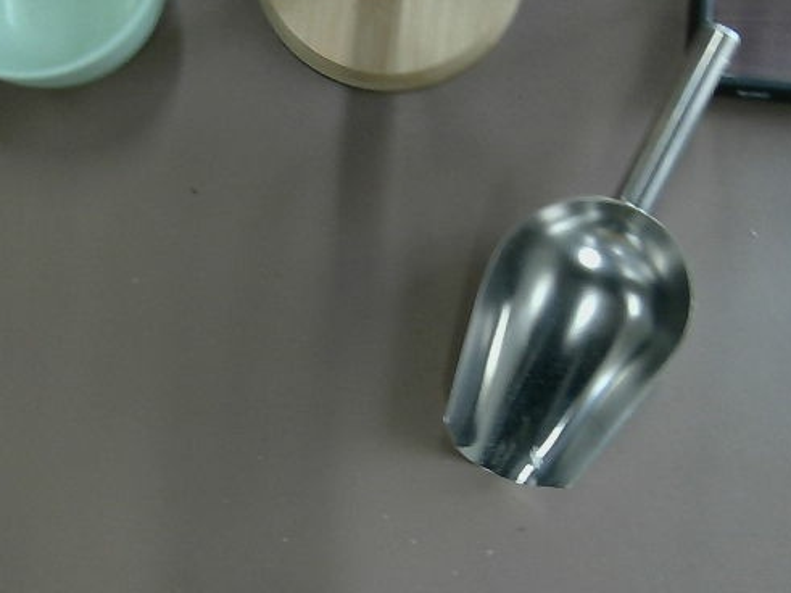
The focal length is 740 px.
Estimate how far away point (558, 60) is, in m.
0.405
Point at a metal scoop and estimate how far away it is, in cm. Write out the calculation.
Position in the image: (580, 310)
Edge pixels: (545, 207), (689, 304)
Size in the image = √((689 - 545)² + (304 - 207)²) = 174 px
Actual size ≈ 8.3 cm
Depth = focal length · actual size / size in the image = 740 · 8.3 / 174 = 35.3 cm
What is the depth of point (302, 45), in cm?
39.9
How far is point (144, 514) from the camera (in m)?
0.391
